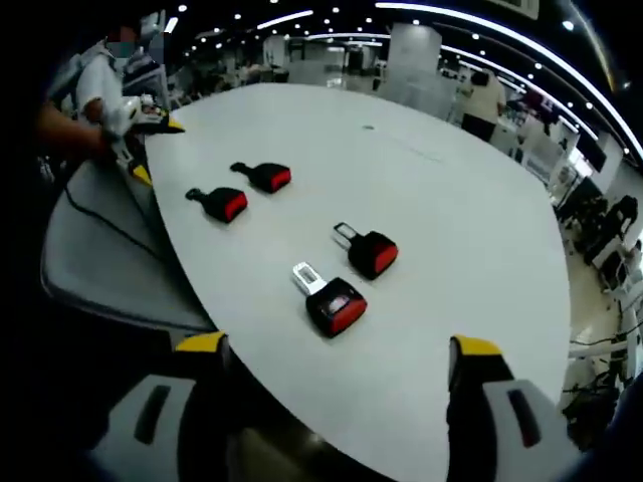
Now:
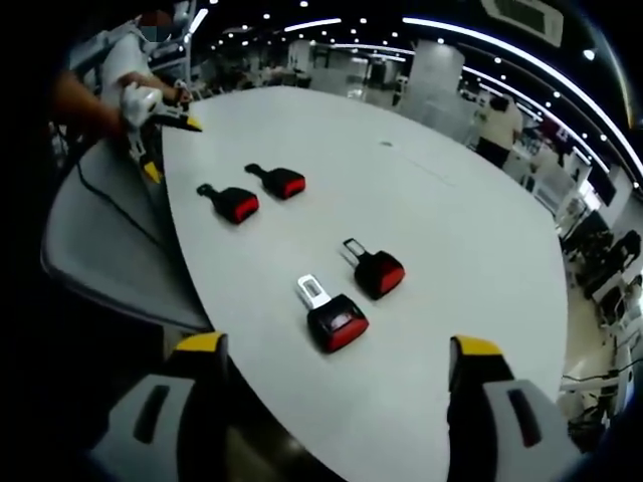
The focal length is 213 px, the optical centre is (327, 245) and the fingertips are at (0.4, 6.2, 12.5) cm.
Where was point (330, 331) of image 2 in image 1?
[329, 315]
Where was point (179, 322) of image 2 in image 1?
[180, 325]
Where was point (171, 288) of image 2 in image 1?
[170, 293]
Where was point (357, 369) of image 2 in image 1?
[359, 351]
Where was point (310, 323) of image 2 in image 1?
[309, 310]
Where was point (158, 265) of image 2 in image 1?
[155, 273]
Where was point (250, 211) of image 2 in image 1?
[239, 208]
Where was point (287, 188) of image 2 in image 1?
[274, 181]
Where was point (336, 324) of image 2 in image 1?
[334, 308]
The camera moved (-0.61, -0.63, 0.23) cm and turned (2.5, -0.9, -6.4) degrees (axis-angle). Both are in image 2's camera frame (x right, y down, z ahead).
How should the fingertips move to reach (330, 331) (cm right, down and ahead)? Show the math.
Match in image 1: (329, 315)
Lens distortion: small
With the camera's turn undone = (329, 315) rotated by (-2.5, 0.9, 6.4) degrees = (324, 325)
Disparity in x = 324 - 330 = -6 px, too small to triangulate
Estimated depth ≈ 18.7 cm
Right of the camera ≈ 0.2 cm
Down from the camera ≈ 8.0 cm
From the fingertips = (right, down, depth) - fingertips = (0.2, 8.0, 18.7) - (0.4, 6.2, 12.5) = (-0.2, 1.8, 6.2) cm
Between the fingers? no
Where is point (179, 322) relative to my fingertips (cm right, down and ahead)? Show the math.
Match in image 1: (180, 325)
Lens distortion: too large to triangulate
Estimated depth ≈ 16.6 cm
Right of the camera ≈ -15.0 cm
Down from the camera ≈ 7.8 cm
From the fingertips = (right, down, depth) - fingertips = (-15.0, 7.8, 16.6) - (0.4, 6.2, 12.5) = (-15.4, 1.6, 4.1) cm
Between the fingers? no
